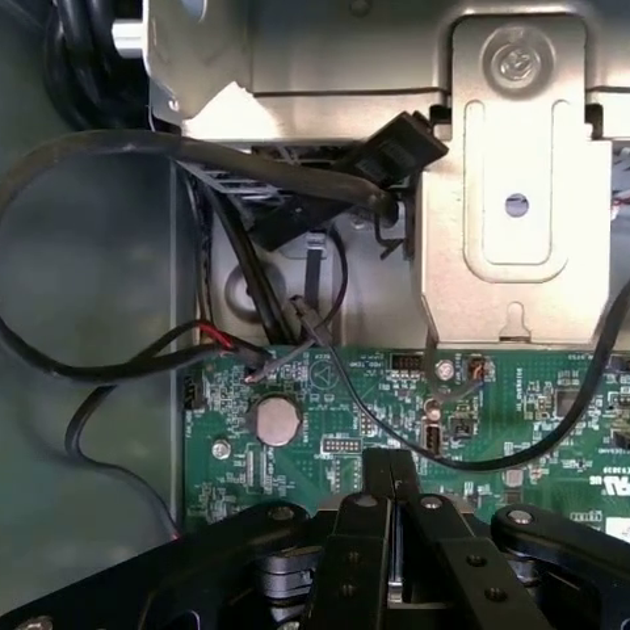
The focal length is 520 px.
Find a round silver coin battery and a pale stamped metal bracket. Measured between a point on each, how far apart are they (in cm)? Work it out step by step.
Round silver coin battery: pixel (276, 419), depth: about 21.6 cm
Pale stamped metal bracket: pixel (513, 197), depth: about 13.3 cm
Offset in the image plane: about 10.3 cm
Depth offset = 21.6 - 13.3 = 8.3 cm
Straight-line distance = sqrt(offset in the image plane^2 + depth offset^2) = sqrt(10.3^2 + 8.3^2) = 13.2 cm
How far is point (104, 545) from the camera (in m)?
0.16
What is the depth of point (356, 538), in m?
0.09
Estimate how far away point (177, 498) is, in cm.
22.2
